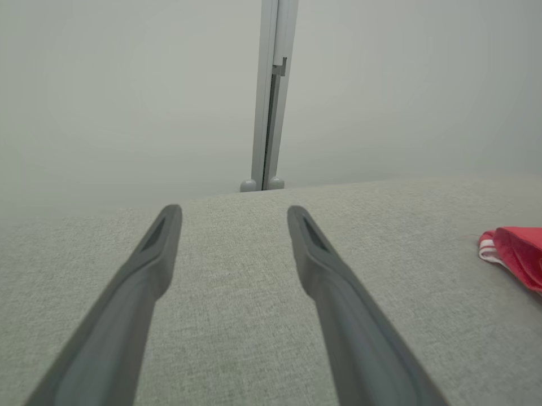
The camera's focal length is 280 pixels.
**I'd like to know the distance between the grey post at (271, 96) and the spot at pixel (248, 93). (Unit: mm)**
roughly 59 mm

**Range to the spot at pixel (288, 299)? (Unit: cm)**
roughly 19.2 cm

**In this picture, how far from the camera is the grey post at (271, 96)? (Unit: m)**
roughly 0.585 m

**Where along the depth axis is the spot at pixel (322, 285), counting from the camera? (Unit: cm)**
roughly 7.8 cm

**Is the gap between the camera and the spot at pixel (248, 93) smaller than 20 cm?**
no

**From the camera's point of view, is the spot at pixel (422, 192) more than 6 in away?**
yes

